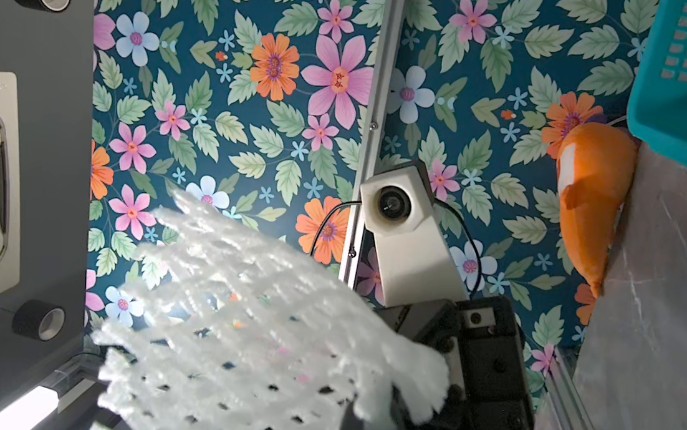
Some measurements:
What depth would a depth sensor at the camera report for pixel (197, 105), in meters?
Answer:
0.767 meters.
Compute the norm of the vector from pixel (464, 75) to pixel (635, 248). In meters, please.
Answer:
0.337 meters.
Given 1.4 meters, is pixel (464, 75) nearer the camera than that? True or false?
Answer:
True.
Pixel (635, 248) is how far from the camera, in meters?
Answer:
0.544 meters.
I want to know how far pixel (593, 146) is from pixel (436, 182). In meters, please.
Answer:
0.243 meters.
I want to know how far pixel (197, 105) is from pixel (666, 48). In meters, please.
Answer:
0.692 meters.
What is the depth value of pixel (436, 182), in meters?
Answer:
0.720 meters.
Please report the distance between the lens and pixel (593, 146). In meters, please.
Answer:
0.569 meters.
